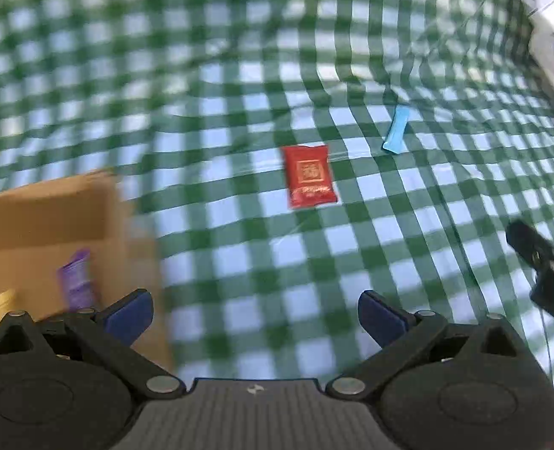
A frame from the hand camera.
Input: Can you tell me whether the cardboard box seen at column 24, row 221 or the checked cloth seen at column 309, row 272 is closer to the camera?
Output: cardboard box
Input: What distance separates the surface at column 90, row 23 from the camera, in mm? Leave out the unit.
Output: 327
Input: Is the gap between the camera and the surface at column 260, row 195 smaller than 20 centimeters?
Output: Nope.
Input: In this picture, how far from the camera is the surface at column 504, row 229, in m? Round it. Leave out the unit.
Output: 0.37
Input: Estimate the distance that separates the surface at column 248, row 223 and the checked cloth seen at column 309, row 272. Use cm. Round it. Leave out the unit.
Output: 9
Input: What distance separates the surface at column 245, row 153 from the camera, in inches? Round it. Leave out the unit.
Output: 15
